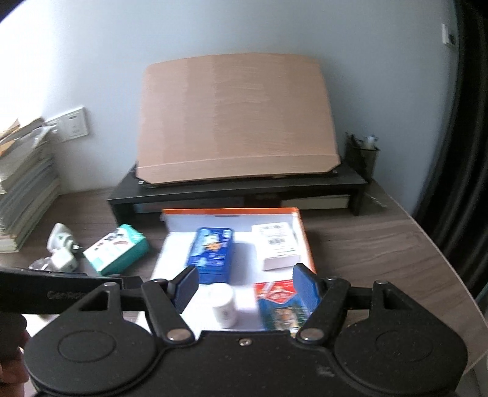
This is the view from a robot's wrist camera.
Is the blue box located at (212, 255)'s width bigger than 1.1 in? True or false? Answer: true
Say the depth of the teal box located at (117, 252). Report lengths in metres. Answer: ~0.320 m
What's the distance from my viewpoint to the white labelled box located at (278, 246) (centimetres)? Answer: ~32.9 cm
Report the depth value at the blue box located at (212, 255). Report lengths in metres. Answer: ~0.309 m
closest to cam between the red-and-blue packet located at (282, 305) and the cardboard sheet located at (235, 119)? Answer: the red-and-blue packet
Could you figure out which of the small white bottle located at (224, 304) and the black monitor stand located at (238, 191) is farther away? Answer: the black monitor stand
